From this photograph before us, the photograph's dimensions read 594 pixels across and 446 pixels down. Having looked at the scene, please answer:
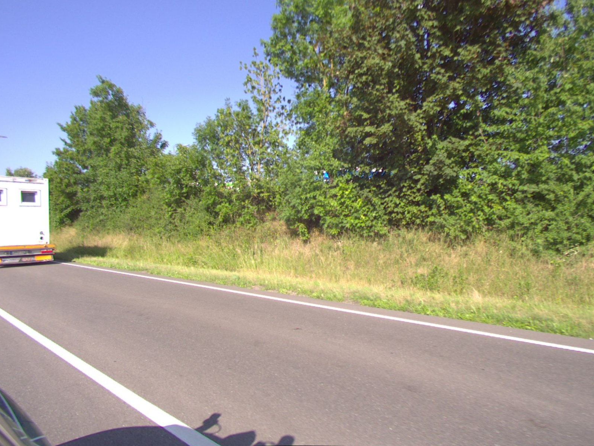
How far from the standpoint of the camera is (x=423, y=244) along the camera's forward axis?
10.3 meters

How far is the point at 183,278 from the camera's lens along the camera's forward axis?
11.1 m

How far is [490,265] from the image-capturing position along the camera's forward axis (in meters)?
8.77

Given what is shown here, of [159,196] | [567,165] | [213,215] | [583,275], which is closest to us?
[583,275]

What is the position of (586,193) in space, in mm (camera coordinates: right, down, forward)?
(6387, -630, 8099)

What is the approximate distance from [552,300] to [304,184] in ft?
26.1

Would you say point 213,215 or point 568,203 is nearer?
point 568,203

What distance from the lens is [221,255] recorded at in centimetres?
1416

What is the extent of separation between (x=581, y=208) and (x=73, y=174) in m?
30.7

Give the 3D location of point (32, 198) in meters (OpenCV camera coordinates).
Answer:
(-10.12, -0.92, 14.29)

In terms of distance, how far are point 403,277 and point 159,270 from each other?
824 cm

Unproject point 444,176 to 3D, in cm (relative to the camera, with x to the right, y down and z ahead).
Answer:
(398, -122, 996)

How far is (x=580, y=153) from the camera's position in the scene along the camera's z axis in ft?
27.2

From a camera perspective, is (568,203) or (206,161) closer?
(568,203)

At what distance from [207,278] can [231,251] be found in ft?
10.7

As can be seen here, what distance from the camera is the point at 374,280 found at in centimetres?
909

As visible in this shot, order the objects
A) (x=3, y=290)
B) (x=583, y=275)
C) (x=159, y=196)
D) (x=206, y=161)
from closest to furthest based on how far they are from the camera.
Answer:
(x=583, y=275) → (x=3, y=290) → (x=206, y=161) → (x=159, y=196)

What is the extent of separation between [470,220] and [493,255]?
3.26ft

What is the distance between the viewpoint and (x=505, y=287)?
7671mm

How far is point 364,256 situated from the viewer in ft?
35.9

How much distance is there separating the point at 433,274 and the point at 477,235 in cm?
199

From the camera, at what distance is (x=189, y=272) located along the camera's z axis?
12207 millimetres
